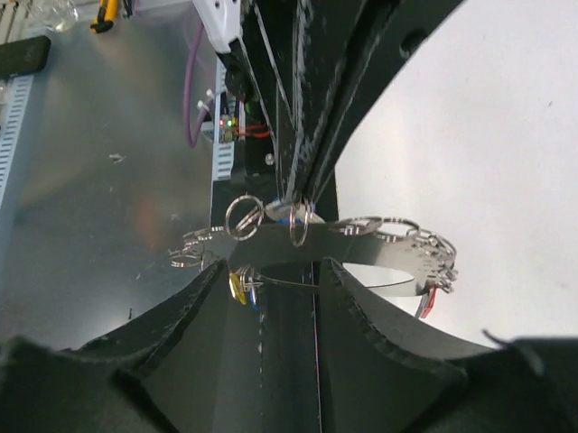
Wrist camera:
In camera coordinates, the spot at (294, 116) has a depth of 14 cm.
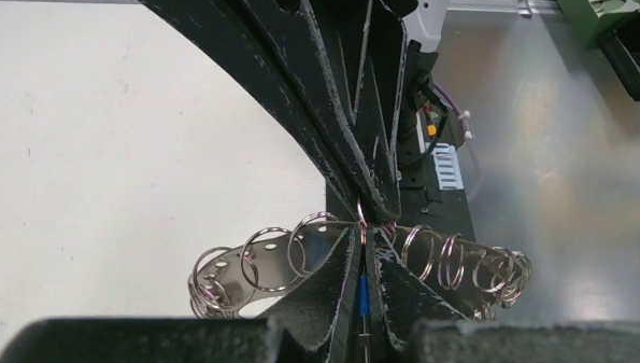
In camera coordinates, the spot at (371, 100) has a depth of 18 cm.
